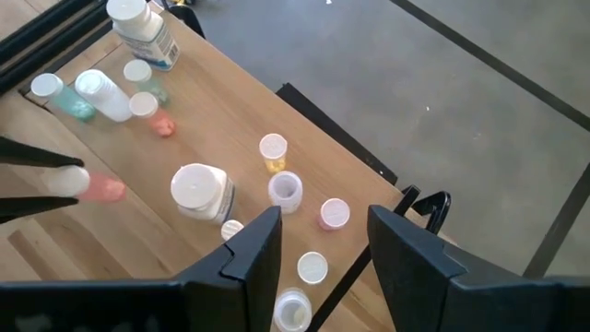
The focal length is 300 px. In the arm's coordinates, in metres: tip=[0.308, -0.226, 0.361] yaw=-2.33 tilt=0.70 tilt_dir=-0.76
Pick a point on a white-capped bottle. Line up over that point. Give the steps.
White-capped bottle: pixel (99, 90)
Where the gripper would land: (313, 250)
Gap right in the picture: about -0.220 m
Gap up in the picture: about 0.156 m
Picture right, in the arm's axes = (cos(yaw), sin(yaw)) = (cos(-2.33), sin(-2.33)) = (-0.688, -0.725)
Picture up, in the arm's axes = (-sin(yaw), cos(yaw)) = (0.725, -0.688)
Move = gap right * picture right + gap up * picture up = -0.220 * (-0.688, -0.725) + 0.156 * (0.725, -0.688) = (0.264, 0.052) m
Goal = tip + move = (0.308, -0.226) + (0.264, 0.052) = (0.572, -0.174) m
Distance to move = sqrt(0.264^2 + 0.052^2) = 0.269 m
Lined up before moving (within 0.02 m)? 0.269 >= 0.02, so no
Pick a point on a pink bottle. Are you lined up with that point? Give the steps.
Pink bottle: pixel (144, 106)
Where the gripper would land: (313, 250)
Gap right in the picture: about -0.169 m
Gap up in the picture: about 0.137 m
Picture right, in the arm's axes = (cos(yaw), sin(yaw)) = (cos(-2.33), sin(-2.33)) = (-0.688, -0.725)
Picture up, in the arm's axes = (-sin(yaw), cos(yaw)) = (0.725, -0.688)
Move = gap right * picture right + gap up * picture up = -0.169 * (-0.688, -0.725) + 0.137 * (0.725, -0.688) = (0.216, 0.028) m
Goal = tip + move = (0.308, -0.226) + (0.216, 0.028) = (0.524, -0.198) m
Distance to move = sqrt(0.216^2 + 0.028^2) = 0.218 m
Lined up (within 0.02 m)? 0.218 >= 0.02, so no
